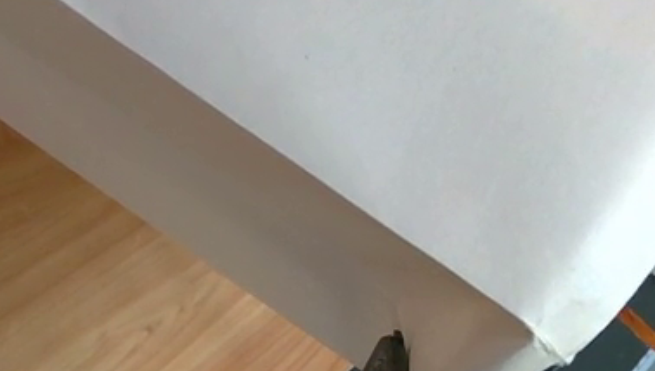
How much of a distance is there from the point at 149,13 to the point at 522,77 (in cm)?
5.1

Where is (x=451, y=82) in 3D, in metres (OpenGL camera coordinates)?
(0.017, 0.013, -0.100)

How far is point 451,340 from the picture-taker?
0.350 ft

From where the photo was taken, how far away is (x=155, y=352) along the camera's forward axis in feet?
1.026

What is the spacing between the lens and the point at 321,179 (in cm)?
9.9

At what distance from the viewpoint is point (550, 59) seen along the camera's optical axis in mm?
100

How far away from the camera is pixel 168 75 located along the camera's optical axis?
10.4 cm

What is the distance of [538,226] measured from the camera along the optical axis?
0.093m

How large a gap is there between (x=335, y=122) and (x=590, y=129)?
33 mm

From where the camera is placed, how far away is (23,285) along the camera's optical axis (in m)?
0.287

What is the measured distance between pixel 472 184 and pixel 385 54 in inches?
0.82

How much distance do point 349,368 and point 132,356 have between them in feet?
0.346

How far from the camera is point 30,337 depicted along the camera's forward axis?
0.947 feet

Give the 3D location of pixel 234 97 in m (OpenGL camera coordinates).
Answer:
(-0.012, 0.011, -0.102)

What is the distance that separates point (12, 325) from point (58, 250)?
3.1 centimetres

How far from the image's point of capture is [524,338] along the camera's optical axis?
9.3 centimetres

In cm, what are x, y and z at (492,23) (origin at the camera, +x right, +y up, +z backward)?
(2.2, 2.2, -10.1)

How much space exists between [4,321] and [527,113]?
243 mm
